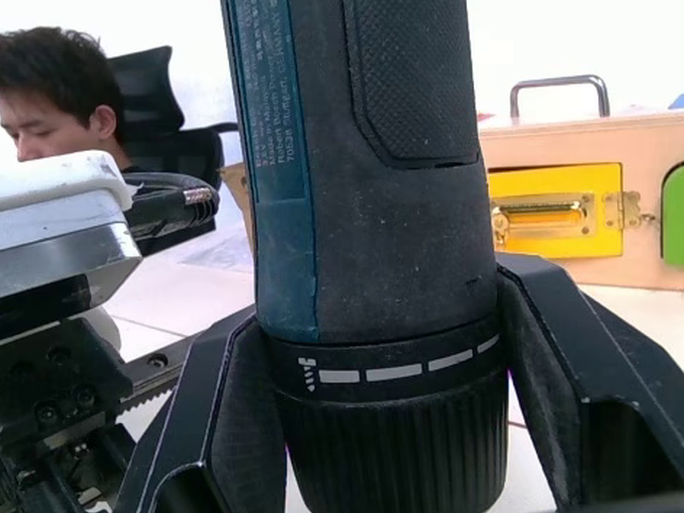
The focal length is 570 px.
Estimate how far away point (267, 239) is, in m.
0.081
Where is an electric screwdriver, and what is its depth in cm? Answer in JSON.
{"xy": [345, 15], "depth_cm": 7.0}
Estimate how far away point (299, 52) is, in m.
0.071
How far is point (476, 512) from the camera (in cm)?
8.9
